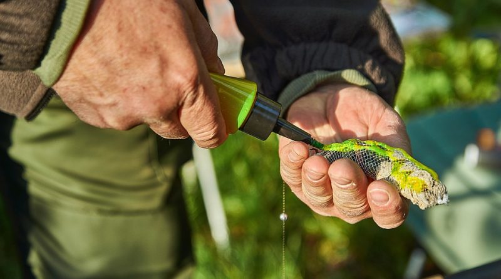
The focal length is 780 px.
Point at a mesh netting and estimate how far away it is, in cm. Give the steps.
Location: (391, 169)
Edges: (326, 145), (446, 197)
Size in pixels = √((446 - 326)² + (197 - 145)²) = 131 px
True size ≈ 8.5 cm
Distance from the camera = focal length × true size / size in pixels = 780 × 8.5 / 131 = 50.6 cm
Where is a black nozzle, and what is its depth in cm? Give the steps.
Location: (273, 123)
Edges: (250, 112), (322, 146)
Size in pixels = √((322 - 250)² + (146 - 112)²) = 80 px
True size ≈ 5.4 cm
Distance from the camera = focal length × true size / size in pixels = 780 × 5.4 / 80 = 52.6 cm
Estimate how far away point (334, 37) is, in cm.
60.7
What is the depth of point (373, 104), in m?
0.565
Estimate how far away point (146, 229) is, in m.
0.761
